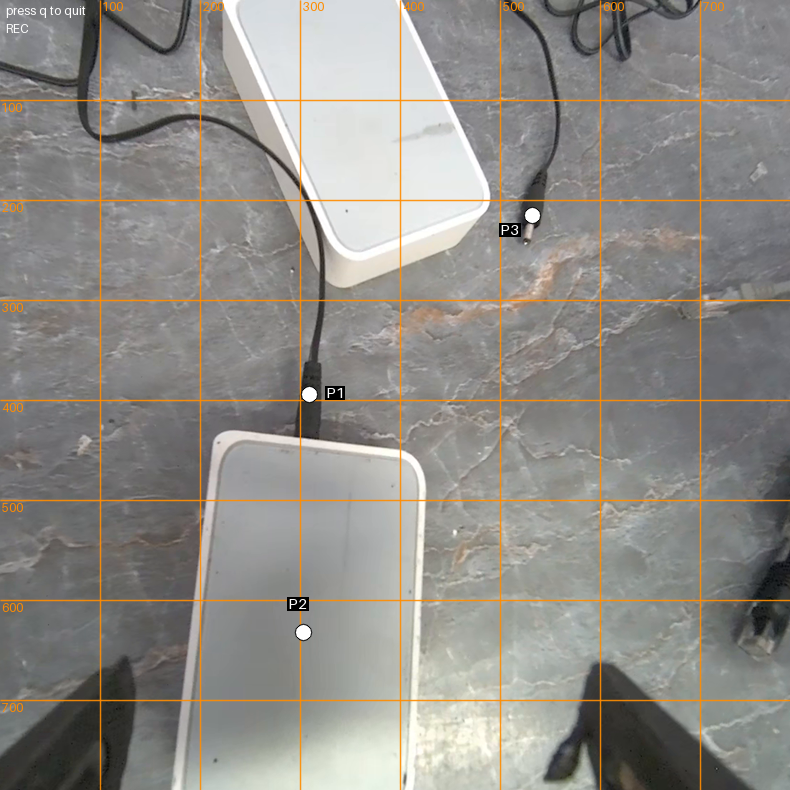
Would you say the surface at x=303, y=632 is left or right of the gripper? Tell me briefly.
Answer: Left, judging by the image.
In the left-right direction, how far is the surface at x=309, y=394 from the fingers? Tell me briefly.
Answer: Approximately 1.0 centimetres left.
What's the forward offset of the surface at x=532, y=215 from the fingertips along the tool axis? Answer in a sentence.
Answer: I'd say 16.3 centimetres.
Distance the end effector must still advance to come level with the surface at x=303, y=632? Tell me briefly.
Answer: 4.1 centimetres or so.
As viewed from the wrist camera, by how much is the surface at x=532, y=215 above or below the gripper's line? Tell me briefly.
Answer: Roughly 6.9 centimetres up.
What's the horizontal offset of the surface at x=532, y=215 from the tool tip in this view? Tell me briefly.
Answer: 8.4 centimetres right, approximately.
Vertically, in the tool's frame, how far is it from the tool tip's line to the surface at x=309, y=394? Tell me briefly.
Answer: Looks like 2.2 centimetres up.
